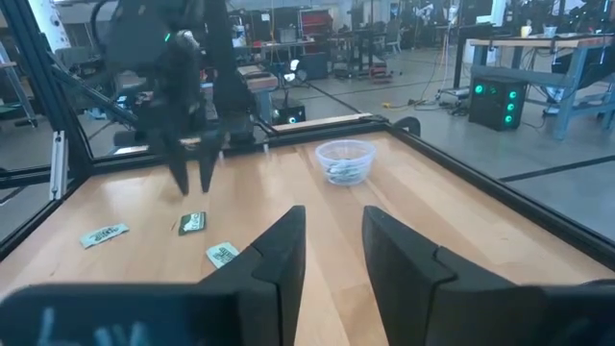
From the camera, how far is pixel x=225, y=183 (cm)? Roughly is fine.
Close to 61 centimetres.
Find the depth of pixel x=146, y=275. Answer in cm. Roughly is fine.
Its depth is about 38 centimetres.
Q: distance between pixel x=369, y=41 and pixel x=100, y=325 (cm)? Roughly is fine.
Just about 527 centimetres.
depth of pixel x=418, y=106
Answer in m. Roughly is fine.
Pixel x=418, y=106 sits about 4.33 metres away.
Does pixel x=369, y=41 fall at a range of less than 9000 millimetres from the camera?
yes
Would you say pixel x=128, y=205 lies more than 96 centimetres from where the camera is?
no
